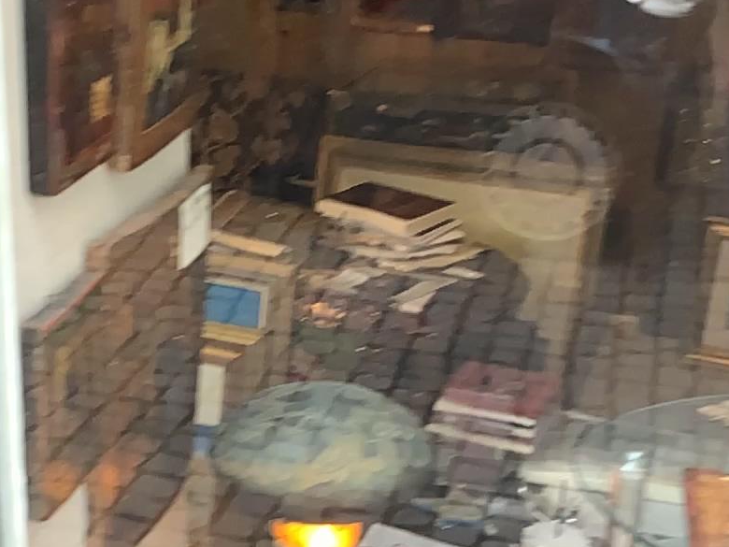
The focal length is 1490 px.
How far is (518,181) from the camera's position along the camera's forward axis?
1.06 m

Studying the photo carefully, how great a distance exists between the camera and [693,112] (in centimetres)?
102

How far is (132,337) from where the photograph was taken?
1374mm

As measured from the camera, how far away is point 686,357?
107 centimetres

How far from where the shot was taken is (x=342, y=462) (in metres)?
1.45

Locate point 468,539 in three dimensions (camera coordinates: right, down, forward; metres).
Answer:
(0.08, 0.21, 1.18)

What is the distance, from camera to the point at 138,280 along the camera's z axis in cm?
135

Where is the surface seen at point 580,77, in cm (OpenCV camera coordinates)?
(14, -13, 103)

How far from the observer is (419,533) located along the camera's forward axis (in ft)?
3.86

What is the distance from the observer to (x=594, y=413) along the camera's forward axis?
111 centimetres

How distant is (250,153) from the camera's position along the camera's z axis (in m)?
1.10
